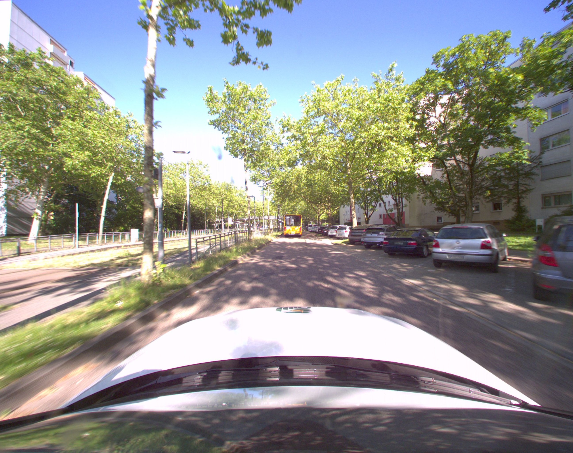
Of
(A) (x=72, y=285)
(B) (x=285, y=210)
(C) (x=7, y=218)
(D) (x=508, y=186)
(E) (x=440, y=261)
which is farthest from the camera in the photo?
(B) (x=285, y=210)

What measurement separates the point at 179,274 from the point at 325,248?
10.5 metres

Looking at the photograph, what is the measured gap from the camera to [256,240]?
634 inches

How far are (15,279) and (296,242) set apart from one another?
1644 centimetres

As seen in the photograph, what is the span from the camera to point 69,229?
1455 inches

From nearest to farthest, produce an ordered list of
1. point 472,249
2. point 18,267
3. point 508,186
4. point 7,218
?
point 472,249 → point 18,267 → point 508,186 → point 7,218

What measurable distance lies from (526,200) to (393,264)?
25863mm

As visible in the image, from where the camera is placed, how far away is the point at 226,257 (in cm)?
933

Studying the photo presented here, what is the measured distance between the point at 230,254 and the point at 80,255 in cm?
941

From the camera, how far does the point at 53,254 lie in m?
11.9

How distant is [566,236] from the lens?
4.54 metres

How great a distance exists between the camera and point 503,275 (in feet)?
19.2

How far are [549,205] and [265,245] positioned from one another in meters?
27.7

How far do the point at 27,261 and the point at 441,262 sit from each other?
17.7 metres

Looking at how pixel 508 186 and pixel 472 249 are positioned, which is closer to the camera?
pixel 472 249

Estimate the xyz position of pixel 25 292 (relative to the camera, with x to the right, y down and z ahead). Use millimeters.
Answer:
(-6381, 1583, 5155)

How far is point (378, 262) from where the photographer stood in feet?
28.5

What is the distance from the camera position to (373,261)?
8.81m

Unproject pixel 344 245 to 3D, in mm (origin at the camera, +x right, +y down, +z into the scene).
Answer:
(4084, 1512, 16379)

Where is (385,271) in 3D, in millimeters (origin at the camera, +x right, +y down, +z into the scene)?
(3148, 1509, 7117)

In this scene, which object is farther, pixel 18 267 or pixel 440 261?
pixel 18 267

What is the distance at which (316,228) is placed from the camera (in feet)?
157

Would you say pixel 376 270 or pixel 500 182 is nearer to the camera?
pixel 376 270
